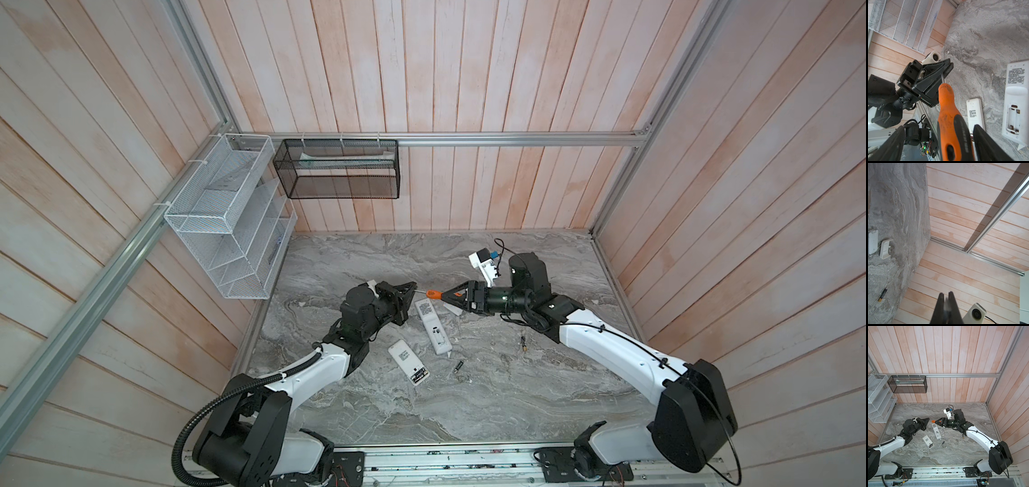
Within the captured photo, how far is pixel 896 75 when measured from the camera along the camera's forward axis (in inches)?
23.47

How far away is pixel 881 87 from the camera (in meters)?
0.19

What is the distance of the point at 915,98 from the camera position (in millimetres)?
202

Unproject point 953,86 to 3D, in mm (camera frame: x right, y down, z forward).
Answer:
(21, 28, 453)

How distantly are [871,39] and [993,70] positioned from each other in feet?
2.07

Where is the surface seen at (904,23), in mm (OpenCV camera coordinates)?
(-244, -291, 463)

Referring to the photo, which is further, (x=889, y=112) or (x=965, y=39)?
(x=965, y=39)

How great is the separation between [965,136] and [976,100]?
0.27 m

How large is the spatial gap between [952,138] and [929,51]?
2.207 feet

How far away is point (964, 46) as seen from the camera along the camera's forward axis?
460 millimetres

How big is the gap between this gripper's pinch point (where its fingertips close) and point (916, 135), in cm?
38.8

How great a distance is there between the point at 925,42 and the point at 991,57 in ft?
1.21

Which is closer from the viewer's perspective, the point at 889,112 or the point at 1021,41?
the point at 889,112

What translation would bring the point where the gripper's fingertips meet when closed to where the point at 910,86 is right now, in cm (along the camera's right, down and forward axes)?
(-6.7, -3.7, 8.6)

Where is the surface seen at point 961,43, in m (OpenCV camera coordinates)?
(0.066, -0.186, 0.485)

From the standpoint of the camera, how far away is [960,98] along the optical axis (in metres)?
0.40

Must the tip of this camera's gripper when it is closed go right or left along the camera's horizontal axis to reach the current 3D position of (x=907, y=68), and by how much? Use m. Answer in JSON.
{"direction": "left", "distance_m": 0.078}

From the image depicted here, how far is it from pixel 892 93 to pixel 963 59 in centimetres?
34.0

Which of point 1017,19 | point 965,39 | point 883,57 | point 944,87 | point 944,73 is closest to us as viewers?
point 944,87

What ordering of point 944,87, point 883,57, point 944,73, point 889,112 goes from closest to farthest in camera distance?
point 944,87
point 944,73
point 889,112
point 883,57

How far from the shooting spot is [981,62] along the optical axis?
362mm

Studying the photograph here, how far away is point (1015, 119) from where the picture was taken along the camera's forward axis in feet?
0.75

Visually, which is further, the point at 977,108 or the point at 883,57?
the point at 883,57

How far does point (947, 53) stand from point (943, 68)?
42.6 cm

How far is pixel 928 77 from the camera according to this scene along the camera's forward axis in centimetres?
16.6

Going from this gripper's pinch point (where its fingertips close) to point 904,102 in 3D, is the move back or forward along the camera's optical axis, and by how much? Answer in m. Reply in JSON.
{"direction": "forward", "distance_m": 0.118}

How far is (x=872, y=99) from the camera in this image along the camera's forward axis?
176 mm
